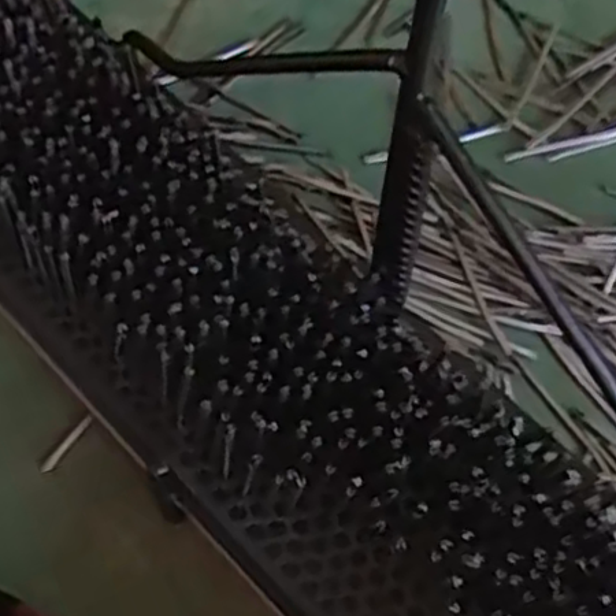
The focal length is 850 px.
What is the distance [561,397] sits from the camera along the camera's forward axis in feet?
1.635

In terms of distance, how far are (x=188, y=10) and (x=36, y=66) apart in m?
0.224

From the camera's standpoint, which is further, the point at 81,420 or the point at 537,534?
the point at 81,420

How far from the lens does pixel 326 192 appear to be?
569 mm

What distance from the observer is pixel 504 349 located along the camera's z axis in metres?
0.512

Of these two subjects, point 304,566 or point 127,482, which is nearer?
point 304,566

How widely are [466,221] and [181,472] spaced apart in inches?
10.49

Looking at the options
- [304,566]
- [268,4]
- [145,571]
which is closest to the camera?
[304,566]

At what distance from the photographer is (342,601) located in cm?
36.1

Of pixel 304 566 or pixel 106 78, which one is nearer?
pixel 304 566

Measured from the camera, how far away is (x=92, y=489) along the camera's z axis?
0.465 metres

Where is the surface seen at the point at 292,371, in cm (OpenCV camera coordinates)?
(-0.7, 2.9, 36.7)

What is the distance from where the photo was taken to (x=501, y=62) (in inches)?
25.03

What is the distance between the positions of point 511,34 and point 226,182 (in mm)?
329

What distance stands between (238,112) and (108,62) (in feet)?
0.491

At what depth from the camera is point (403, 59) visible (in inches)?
12.80

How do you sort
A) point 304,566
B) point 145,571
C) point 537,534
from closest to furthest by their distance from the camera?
point 537,534, point 304,566, point 145,571

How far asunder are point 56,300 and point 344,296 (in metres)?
0.146

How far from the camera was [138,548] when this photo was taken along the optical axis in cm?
44.6

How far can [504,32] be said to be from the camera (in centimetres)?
65.5

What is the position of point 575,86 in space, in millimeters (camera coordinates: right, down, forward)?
(188, -151, 617)

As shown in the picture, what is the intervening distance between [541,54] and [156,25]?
27.7 centimetres

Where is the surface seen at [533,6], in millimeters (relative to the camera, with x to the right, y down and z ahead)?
(168, -219, 663)
